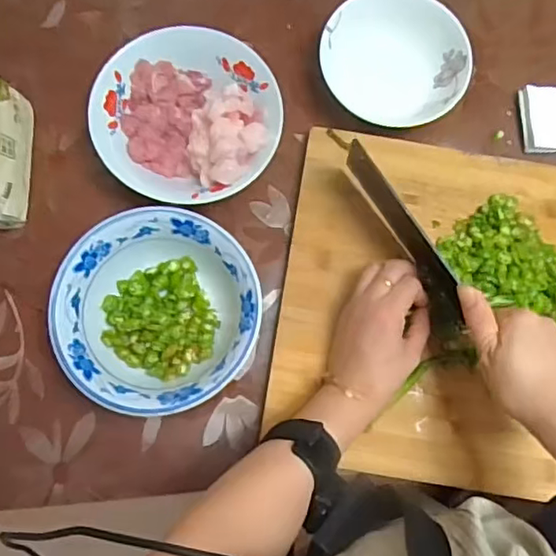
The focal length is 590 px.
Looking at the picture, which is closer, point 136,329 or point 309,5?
point 136,329

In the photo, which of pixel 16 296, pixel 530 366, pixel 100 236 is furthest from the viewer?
pixel 16 296

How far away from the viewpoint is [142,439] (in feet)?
1.791

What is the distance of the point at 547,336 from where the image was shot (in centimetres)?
45.9

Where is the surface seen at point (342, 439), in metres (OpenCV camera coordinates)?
(0.052, 0.132, 0.481)

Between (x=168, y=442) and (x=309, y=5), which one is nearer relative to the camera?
(x=168, y=442)

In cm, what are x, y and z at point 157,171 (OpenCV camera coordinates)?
(-11.5, -10.2, 56.8)

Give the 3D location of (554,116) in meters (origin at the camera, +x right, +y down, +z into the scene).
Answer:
(0.280, -0.164, 0.600)

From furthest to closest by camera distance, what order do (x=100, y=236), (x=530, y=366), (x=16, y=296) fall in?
(x=16, y=296)
(x=100, y=236)
(x=530, y=366)

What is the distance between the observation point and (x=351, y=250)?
565 mm

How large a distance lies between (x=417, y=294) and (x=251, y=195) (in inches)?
7.54

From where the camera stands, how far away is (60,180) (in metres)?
0.601

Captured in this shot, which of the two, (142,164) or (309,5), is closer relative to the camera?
(142,164)

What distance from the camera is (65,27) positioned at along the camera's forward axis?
63.4 cm

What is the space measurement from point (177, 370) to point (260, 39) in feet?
1.168

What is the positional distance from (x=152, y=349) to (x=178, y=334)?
27 mm

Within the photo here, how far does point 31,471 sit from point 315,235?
1.129 feet

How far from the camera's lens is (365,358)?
49.3cm

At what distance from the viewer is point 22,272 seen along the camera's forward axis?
592mm

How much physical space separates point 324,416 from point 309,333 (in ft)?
0.301

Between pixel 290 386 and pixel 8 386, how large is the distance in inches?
10.69

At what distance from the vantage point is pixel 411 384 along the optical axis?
528 mm

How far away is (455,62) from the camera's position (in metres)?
0.590
